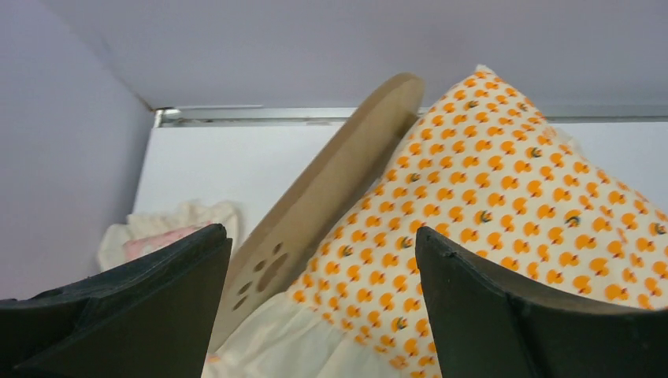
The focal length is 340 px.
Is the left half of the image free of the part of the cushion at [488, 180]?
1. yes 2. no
1. yes
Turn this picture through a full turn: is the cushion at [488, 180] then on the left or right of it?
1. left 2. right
2. right
